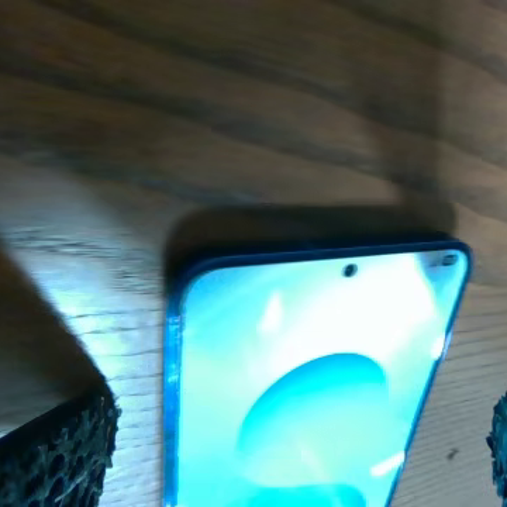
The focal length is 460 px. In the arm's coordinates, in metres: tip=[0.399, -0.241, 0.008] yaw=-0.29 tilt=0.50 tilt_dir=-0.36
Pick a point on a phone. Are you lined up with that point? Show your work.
Phone: at (309, 331)
Spot straight below the gripper: (274, 377)
Error right in the picture ≈ 0.008 m
Error up in the picture ≈ 0.011 m
Picture right, in the arm's axes = (cos(yaw), sin(yaw)) = (cos(-0.29), sin(-0.29)) = (0.958, -0.286)
Picture up, in the arm's axes = (-sin(yaw), cos(yaw)) = (0.286, 0.958)
Move = error right × picture right + error up × picture up = 0.008 × (0.958, -0.286) + 0.011 × (0.286, 0.958) = (0.011, 0.008) m
Goal = tip + move = (0.399, -0.241) + (0.011, 0.008) = (0.410, -0.233) m
Length of the move = √(0.011² + 0.008²) = 0.014 m
Lined up (within 0.02 m)? 0.014 < 0.02, so yes
